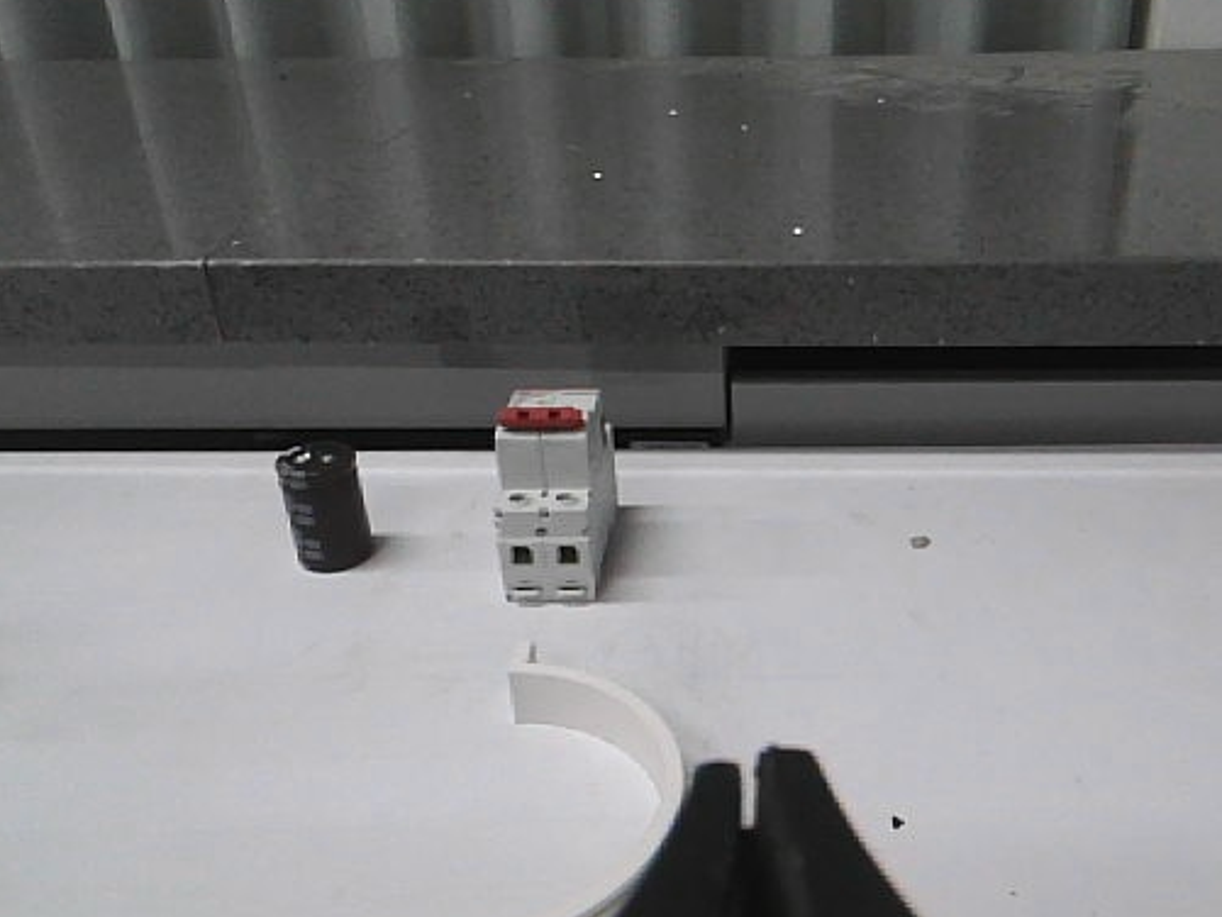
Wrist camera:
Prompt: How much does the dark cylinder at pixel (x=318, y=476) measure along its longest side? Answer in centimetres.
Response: Approximately 5.1cm

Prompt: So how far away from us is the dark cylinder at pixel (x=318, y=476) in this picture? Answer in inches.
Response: Approximately 18.5in

